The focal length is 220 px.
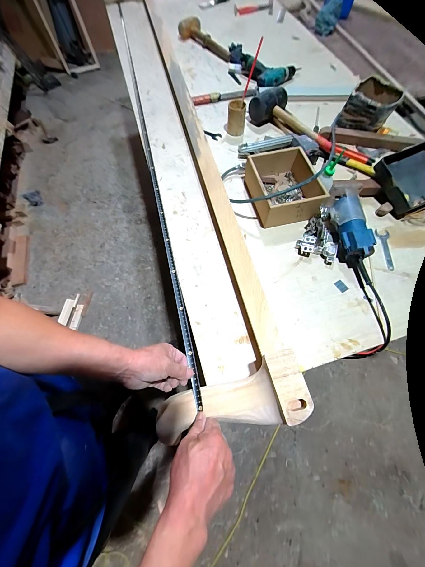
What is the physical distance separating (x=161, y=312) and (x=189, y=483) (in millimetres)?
1109

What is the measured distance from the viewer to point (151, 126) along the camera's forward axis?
2.860 feet

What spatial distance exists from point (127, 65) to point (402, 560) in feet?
7.411

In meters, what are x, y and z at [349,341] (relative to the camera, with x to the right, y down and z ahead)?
(0.314, 0.134, 0.498)

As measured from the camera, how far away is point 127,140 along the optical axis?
176.6 cm

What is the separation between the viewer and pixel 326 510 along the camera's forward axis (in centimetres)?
93.5

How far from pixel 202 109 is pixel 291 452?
1563 mm

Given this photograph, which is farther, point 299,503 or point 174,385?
point 299,503

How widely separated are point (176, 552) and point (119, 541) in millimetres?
1146

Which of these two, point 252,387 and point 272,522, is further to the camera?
point 272,522

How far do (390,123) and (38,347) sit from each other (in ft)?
4.059

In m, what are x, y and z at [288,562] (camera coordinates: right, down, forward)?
(0.302, 1.113, 0.864)

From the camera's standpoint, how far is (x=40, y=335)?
29.2cm

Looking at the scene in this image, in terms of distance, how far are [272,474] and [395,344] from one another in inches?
36.38

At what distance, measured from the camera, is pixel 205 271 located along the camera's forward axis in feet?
1.897

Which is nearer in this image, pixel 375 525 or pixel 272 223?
pixel 272 223

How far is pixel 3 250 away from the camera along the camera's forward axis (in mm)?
1399

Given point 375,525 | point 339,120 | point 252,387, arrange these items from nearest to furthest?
point 252,387, point 339,120, point 375,525

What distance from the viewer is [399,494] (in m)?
0.946

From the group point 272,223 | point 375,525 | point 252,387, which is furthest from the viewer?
point 375,525

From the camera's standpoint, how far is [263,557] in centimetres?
88.5

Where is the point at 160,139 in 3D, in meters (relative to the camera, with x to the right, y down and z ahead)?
(-0.193, -0.531, 0.801)

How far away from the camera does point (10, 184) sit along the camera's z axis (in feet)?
5.290
